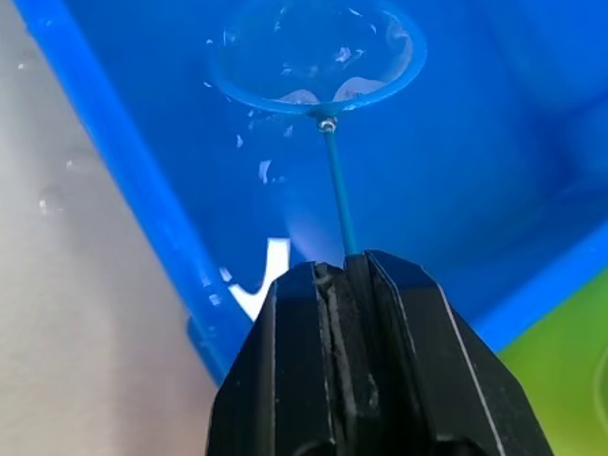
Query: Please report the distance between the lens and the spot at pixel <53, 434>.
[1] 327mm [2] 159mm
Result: [2]
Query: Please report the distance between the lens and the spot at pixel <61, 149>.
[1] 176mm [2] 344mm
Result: [1]
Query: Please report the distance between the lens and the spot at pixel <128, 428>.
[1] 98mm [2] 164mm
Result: [2]
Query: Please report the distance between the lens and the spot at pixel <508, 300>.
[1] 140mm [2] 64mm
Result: [1]
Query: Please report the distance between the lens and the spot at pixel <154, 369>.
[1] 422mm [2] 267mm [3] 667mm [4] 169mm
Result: [4]
